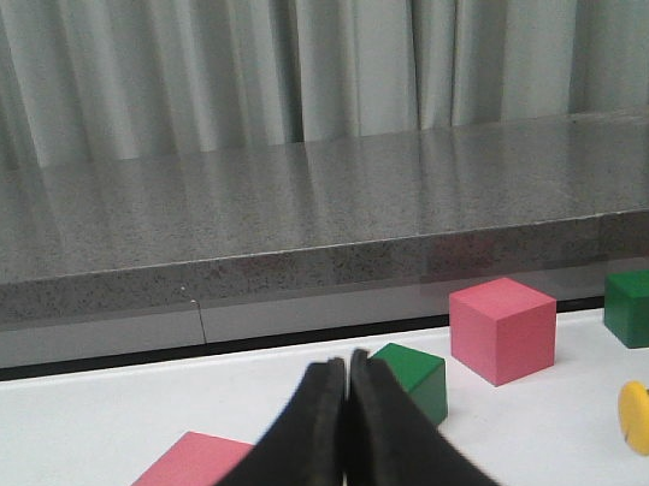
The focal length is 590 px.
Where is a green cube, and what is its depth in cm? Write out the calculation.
Location: (645, 301)
Endpoints: (646, 270), (646, 345)
Size in pixels = 345 - 270 = 75 px
Physical size ≈ 6.6 cm
Distance from the camera = focal length * physical size / size in pixels = 590 * 6.6 / 75 = 51.9 cm
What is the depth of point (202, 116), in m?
1.084
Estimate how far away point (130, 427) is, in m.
0.465
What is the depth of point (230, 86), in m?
1.096
